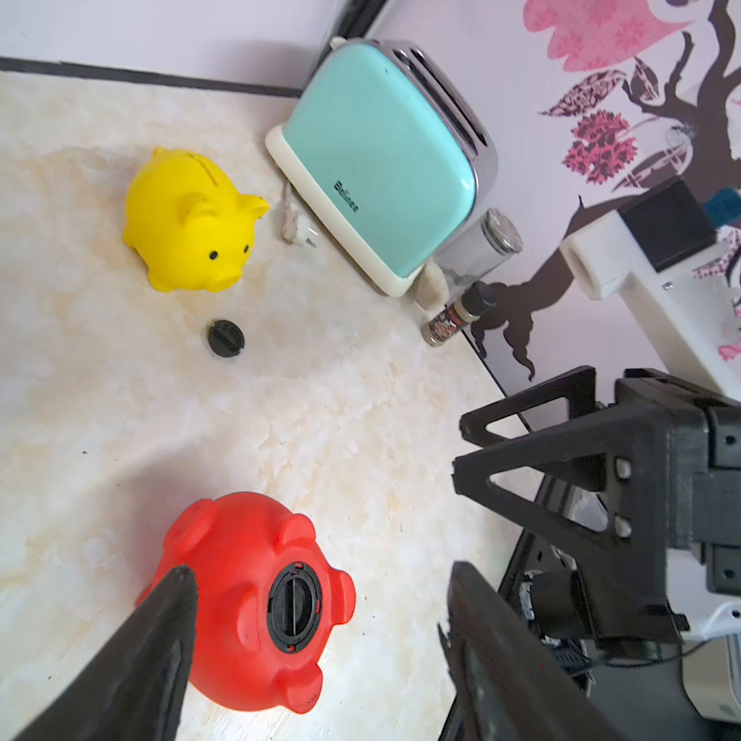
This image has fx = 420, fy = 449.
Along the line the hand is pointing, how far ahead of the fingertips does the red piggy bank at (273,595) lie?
9.0 cm
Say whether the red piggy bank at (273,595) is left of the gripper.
yes
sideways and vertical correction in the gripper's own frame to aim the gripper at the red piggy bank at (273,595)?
2.4 cm left / 13.1 cm down
